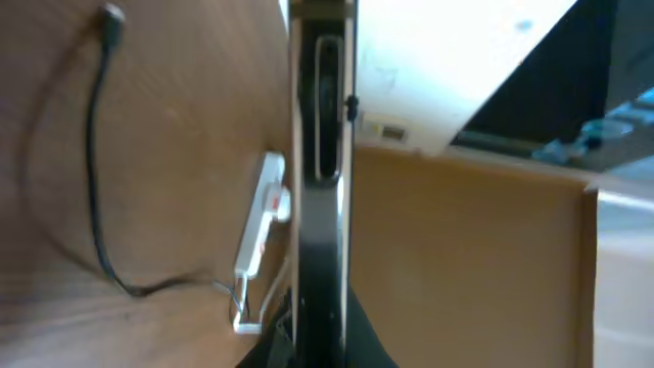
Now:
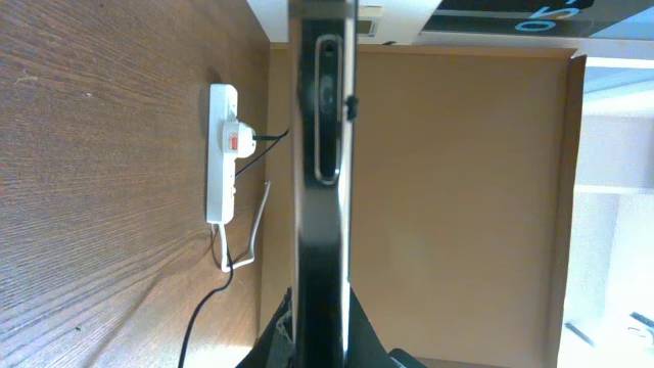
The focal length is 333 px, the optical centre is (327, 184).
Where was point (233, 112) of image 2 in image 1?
[278, 179]
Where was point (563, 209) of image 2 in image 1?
[583, 335]
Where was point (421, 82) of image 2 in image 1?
[444, 188]
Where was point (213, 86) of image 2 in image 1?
[268, 153]
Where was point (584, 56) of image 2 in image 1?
[595, 190]
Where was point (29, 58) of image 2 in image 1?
[173, 99]
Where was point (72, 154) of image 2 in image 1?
[171, 171]
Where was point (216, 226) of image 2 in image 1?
[239, 278]
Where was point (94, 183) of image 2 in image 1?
[176, 198]
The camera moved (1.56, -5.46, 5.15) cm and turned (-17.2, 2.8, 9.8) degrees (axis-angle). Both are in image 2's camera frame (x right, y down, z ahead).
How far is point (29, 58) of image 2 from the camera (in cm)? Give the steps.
Same point in image 1: (173, 99)
Lens distortion: small
Without the rotation = (173, 99) rotated by (17.2, -2.8, -9.8) degrees = (108, 12)
Disparity in x = 108 - 29 = 79 px
Pixels from centre = 108 - 327 = -219 px
Depth = (focal length × move right - pixels from centre × move ahead) / disparity = (333 × 1.56 - (-219) × 5.15) / 79 = (519.48 - (-1127.85)) / 79 = 1647.33 / 79 = 20.9 cm
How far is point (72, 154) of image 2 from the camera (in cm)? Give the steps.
Same point in image 1: (171, 171)
Lens distortion: small
Without the rotation = (171, 171) rotated by (17.2, -2.8, -9.8) degrees = (134, 97)
Disparity in x = 134 - 72 = 62 px
Pixels from centre = 134 - 327 = -193 px
Depth = (focal length × move right - pixels from centre × move ahead) / disparity = (333 × 1.56 - (-193) × 5.15) / 62 = (519.48 - (-993.95)) / 62 = 1513.43 / 62 = 24.4 cm
